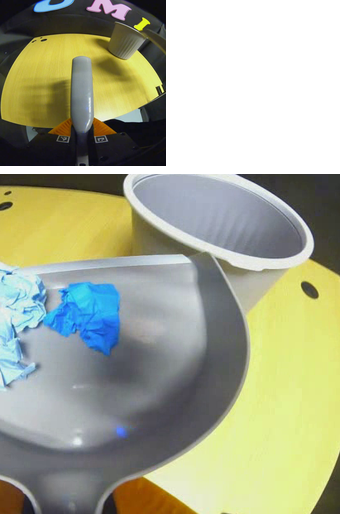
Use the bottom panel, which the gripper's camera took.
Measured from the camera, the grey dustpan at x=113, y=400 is 5.7 in away.
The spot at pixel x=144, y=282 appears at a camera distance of 6.7 in.
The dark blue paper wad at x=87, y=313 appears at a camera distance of 6.1 in.
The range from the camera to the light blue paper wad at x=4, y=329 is 5.4 in.
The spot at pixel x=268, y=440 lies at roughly 14.5 in from the camera.
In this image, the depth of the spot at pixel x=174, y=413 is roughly 5.7 in.
